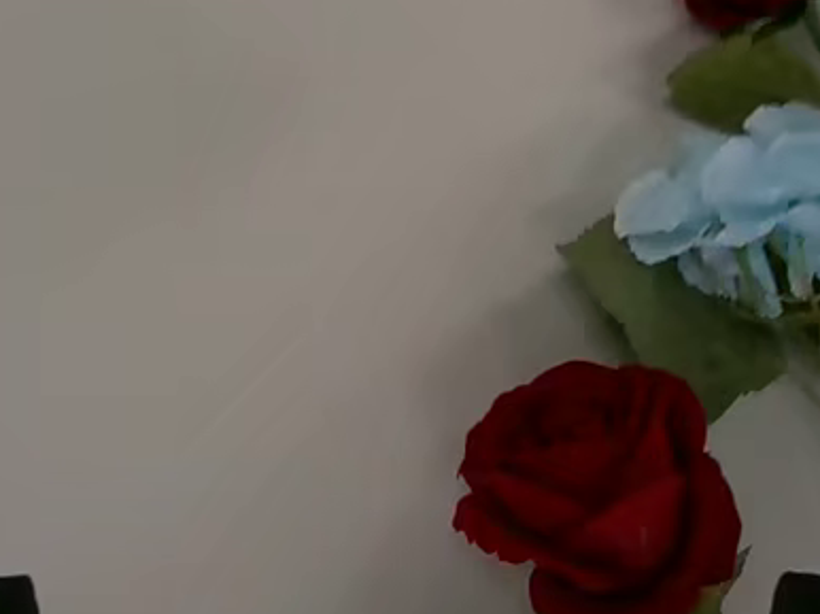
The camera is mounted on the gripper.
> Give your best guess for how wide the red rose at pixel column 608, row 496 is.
About 0.082 m.
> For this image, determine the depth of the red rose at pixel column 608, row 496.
Somewhere near 0.244 m.
